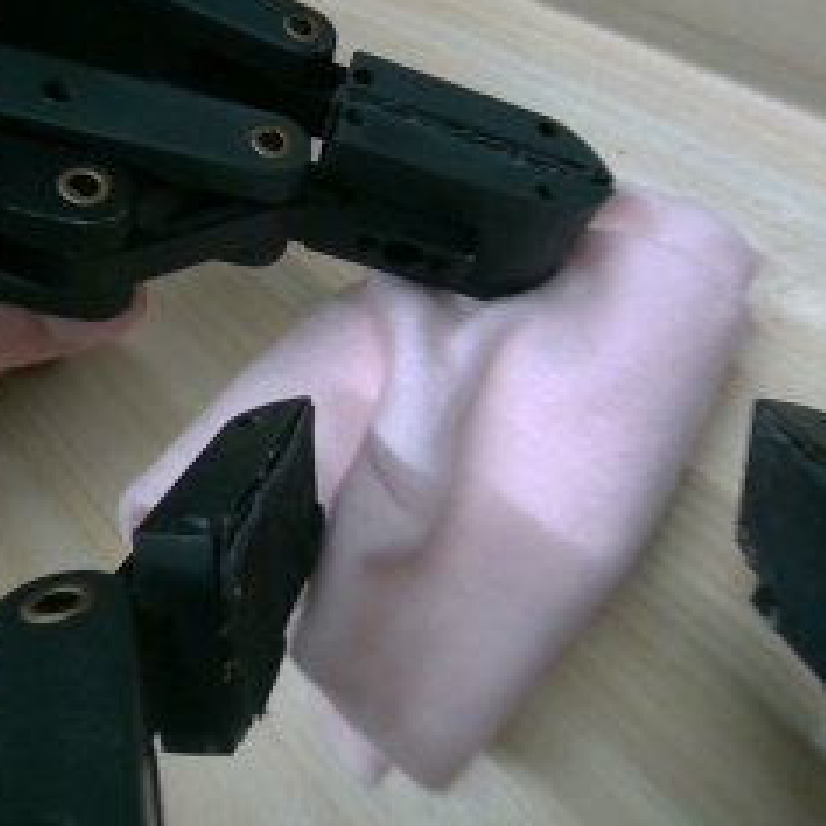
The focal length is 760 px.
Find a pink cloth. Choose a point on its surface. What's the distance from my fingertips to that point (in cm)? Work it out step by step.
Where the fingertips would meet: pixel (524, 449), depth ≈ 11.2 cm
Pink cloth: pixel (512, 407), depth ≈ 9.5 cm
Ahead = object depth - fingertip depth = 9.5 - 11.2 = -1.7 cm
Right of the fingertips ≈ -0.3 cm
Down from the fingertips ≈ -0.6 cm
Total distance = √(ahead² + right² + down²) = √((-1.7)² + (-0.3)² + (-0.6)²) = 1.8 cm
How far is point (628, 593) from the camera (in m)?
0.12
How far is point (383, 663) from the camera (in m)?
0.09
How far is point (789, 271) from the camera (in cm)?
12.7
